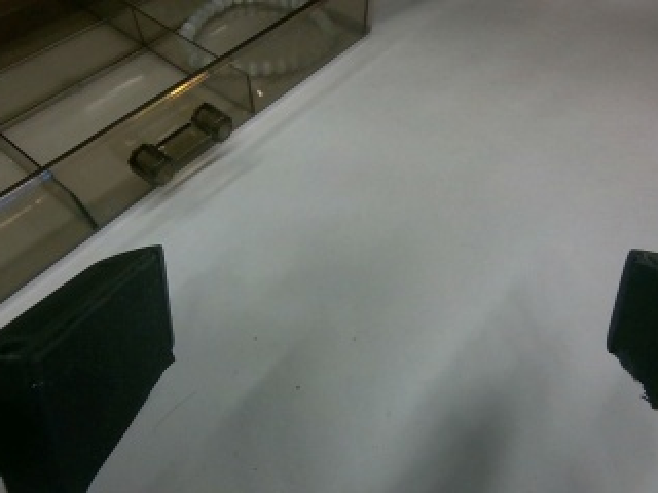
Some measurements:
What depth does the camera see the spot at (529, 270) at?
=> 0.138 meters
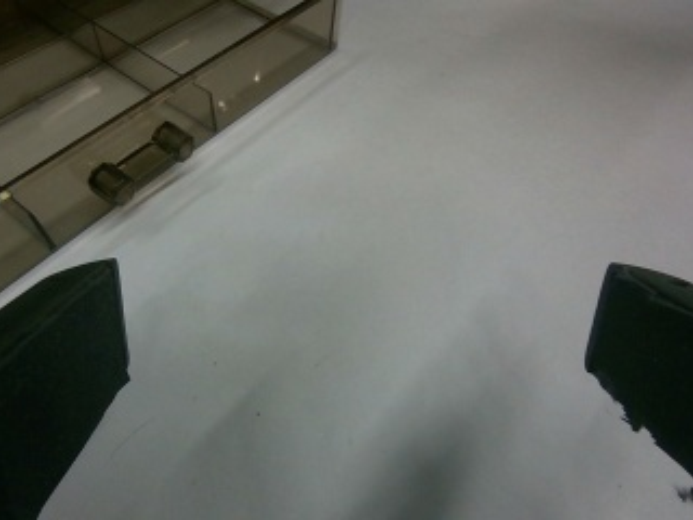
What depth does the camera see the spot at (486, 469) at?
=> 0.119 meters
